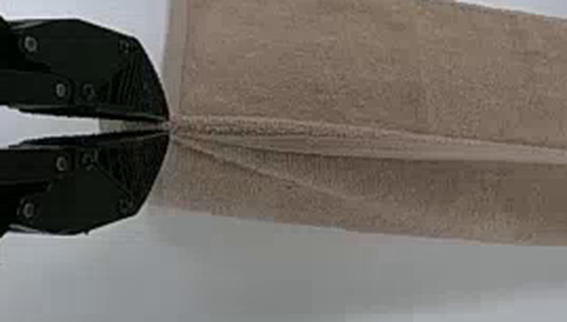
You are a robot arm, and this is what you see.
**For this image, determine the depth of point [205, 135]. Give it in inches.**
Maybe 12.8 inches.

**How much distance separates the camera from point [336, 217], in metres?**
Estimated at 0.342 metres.

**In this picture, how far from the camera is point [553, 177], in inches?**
Its depth is about 14.9 inches.

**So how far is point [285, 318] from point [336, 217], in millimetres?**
Best guess: 79 millimetres.

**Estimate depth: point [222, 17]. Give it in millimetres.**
Somewhere near 370 millimetres.

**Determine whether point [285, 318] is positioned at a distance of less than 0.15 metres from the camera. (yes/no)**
no

